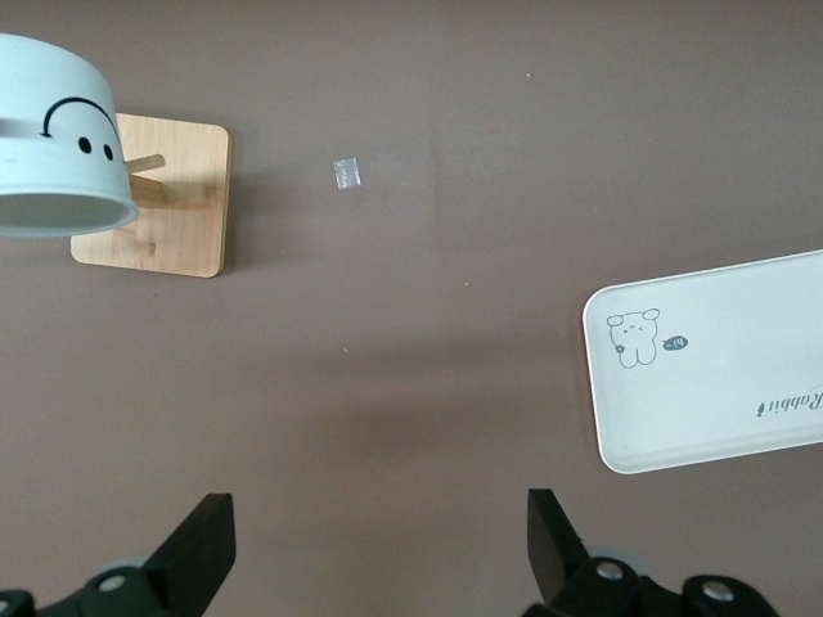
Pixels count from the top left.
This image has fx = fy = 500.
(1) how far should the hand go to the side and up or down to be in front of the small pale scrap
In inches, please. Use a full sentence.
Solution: The horizontal and vertical correction to target the small pale scrap is 2.5 in to the left and 7.2 in up.
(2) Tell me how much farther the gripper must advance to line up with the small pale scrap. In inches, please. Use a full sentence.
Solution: Counting only the direction the gripper points, the small pale scrap is ahead of the jaw tips by 15.2 in.
